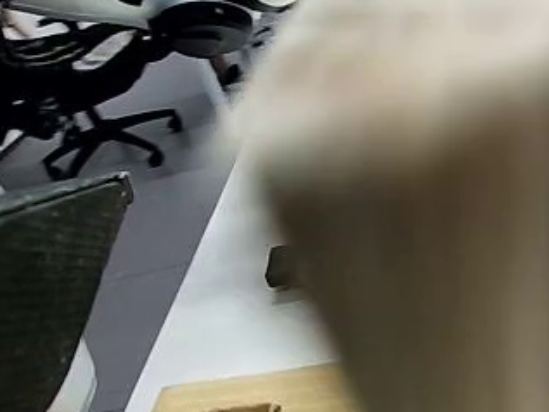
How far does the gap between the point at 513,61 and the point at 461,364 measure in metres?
0.030

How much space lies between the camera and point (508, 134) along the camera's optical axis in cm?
4.1

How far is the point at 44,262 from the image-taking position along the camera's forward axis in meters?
0.080

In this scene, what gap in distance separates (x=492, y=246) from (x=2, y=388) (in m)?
0.062

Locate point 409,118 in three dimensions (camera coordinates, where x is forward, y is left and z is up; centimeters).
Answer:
(4.4, -1.2, 0.8)

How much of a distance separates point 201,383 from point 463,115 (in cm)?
29.6

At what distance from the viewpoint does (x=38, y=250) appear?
79mm

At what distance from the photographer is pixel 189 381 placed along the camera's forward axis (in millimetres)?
348

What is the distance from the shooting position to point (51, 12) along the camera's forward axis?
0.362m

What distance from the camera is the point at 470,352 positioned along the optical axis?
0.164 ft

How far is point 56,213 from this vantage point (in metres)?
0.081

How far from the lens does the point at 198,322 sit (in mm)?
387

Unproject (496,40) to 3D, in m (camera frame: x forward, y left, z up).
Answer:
(0.045, -0.020, 0.015)

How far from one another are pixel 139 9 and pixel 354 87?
14.14 inches

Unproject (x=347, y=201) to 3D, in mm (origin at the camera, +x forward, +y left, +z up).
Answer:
(47, -7, 0)

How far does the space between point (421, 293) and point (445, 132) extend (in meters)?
0.016

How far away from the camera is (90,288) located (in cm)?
9.1

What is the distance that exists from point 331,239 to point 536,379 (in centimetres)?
2.4
